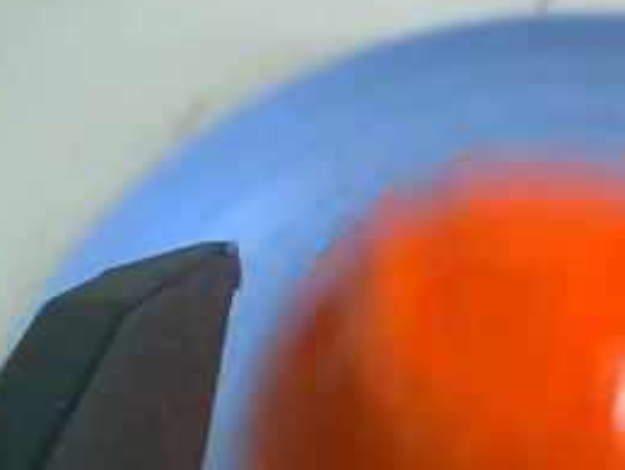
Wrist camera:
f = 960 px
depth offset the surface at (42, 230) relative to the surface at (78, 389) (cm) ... 17
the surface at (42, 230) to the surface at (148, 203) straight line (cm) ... 5
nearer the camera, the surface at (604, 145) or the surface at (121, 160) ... surface at (604, 145)
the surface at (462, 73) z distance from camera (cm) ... 22
